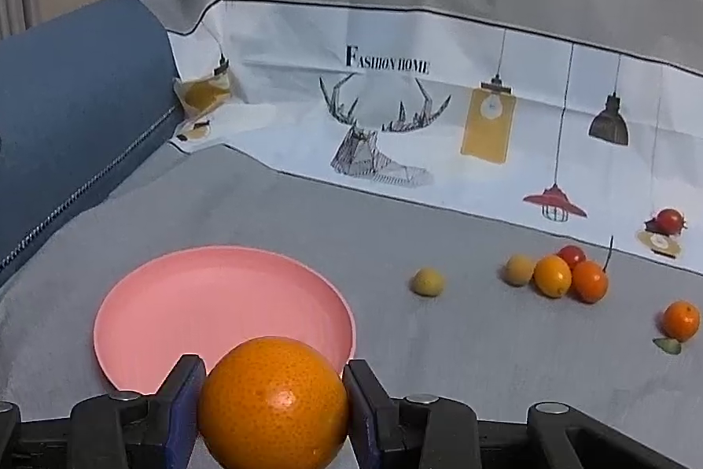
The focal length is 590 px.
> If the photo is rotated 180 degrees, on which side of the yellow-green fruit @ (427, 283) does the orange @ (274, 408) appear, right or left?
right
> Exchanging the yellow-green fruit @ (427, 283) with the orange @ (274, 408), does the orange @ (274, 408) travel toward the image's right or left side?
right
